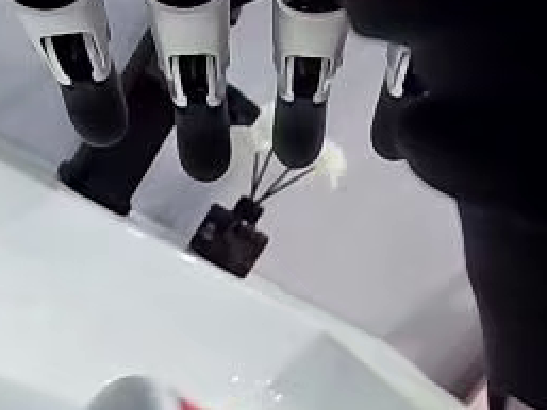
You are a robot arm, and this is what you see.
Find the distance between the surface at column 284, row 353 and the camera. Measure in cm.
48.4 cm
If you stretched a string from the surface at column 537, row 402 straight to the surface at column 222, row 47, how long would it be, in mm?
143 mm
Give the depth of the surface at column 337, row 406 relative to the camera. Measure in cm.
46.4 cm
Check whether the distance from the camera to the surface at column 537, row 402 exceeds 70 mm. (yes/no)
No
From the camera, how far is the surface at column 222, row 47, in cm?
18.1 cm
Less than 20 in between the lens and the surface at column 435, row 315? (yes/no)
No
